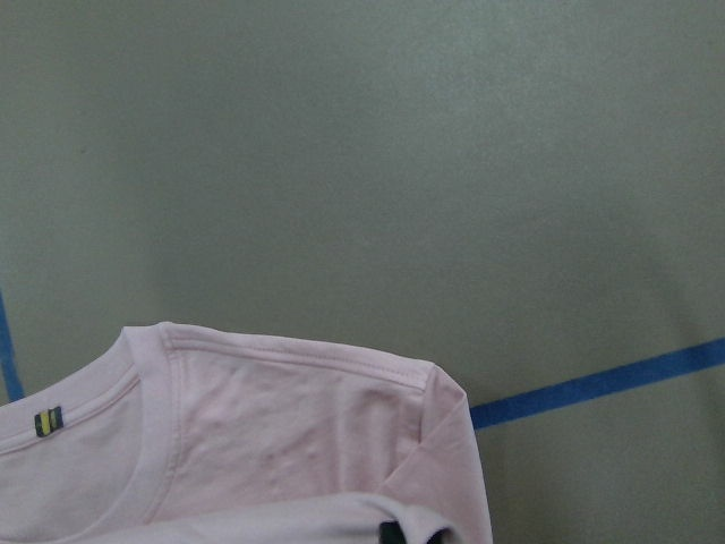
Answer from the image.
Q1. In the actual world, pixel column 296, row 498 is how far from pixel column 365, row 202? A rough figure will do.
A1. 6 inches.

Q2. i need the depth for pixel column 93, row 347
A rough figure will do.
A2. 11 inches.

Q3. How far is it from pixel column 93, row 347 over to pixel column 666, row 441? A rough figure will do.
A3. 11 inches.

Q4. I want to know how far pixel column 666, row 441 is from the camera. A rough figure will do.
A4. 8 inches.

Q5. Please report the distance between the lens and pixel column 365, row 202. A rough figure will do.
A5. 10 inches.

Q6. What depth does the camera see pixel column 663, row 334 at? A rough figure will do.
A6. 9 inches.

